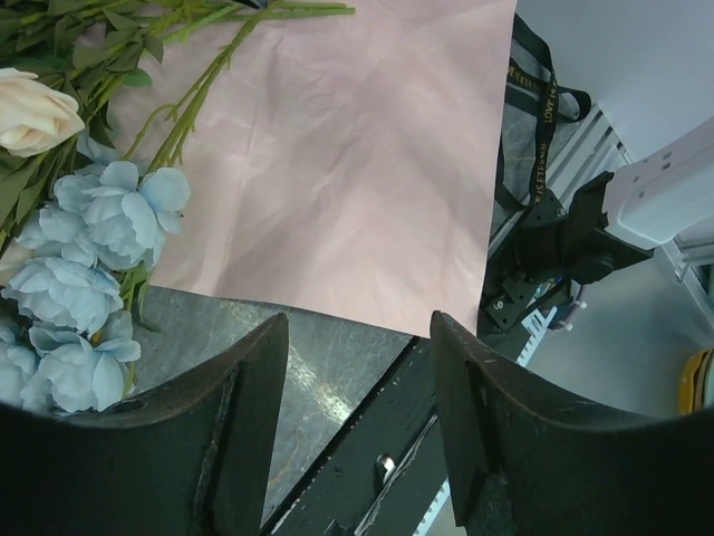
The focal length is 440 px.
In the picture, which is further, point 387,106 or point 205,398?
point 387,106

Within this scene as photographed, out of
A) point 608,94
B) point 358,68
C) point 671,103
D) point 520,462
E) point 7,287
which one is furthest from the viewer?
point 608,94

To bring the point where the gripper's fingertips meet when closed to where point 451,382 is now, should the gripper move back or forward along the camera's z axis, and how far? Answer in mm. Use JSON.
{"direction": "back", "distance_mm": 35}

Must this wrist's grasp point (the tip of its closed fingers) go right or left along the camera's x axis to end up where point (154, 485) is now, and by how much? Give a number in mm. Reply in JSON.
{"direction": "left", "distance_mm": 25}

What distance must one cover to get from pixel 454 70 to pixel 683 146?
0.265 m

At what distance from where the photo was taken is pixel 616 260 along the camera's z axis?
40.3 cm

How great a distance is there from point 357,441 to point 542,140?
1.438 feet

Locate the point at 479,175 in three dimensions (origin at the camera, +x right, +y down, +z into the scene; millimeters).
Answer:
(129, -105, 487)

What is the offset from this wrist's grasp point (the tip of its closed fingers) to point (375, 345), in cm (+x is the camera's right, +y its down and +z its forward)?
(1.3, 5.3, 26.2)

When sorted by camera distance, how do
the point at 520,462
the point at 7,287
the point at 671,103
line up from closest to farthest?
the point at 520,462 < the point at 7,287 < the point at 671,103

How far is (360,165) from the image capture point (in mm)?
417

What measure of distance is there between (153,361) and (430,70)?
1.335ft

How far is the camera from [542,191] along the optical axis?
537mm

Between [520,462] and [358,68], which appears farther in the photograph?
[358,68]

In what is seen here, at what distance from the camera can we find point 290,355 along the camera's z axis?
36.9 cm

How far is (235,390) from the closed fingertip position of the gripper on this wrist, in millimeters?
65

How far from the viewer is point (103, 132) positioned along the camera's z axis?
0.291 metres

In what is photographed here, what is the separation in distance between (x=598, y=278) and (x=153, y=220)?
39.6cm

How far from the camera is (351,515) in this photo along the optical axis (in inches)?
14.63

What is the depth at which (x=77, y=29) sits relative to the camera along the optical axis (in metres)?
0.307

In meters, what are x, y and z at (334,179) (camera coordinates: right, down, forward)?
(-0.027, -0.083, 0.401)

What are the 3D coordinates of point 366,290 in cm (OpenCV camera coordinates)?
(0.3, 1.9, 40.1)

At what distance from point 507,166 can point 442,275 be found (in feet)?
0.620

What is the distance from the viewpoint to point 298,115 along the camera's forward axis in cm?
40.1

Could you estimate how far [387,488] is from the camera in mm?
391

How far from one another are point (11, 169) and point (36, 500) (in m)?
0.263

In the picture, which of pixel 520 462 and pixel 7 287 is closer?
pixel 520 462
